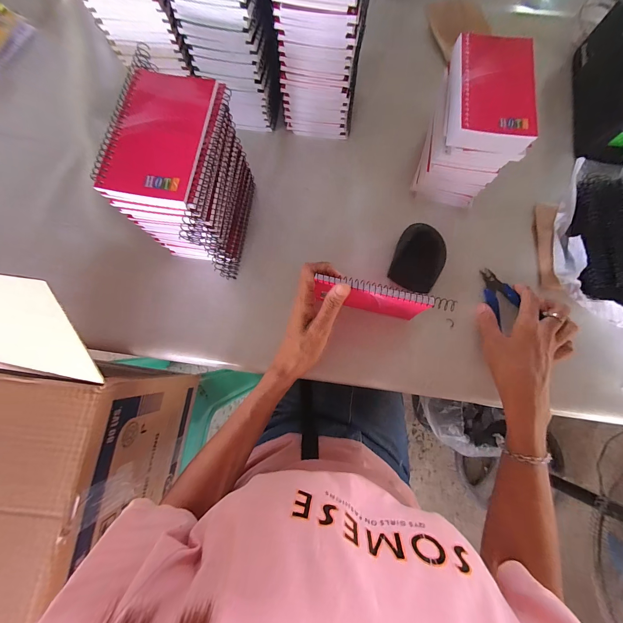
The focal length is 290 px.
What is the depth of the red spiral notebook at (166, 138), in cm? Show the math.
Edges: (178, 76), (134, 204)
True size ≈ 12.5 cm
Apparent size = √((178 − 134)² + (204 − 76)²) = 135 px
Distance from the camera = focal length × true size / apparent size = 290 × 12.5 / 135 = 26.9 cm
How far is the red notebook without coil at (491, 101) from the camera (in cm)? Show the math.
Edges: (494, 35), (494, 153)
True size ≈ 13.2 cm
Apparent size = 153 − 35 = 118 px
Distance from the camera = focal length × true size / apparent size = 290 × 13.2 / 118 = 32.4 cm
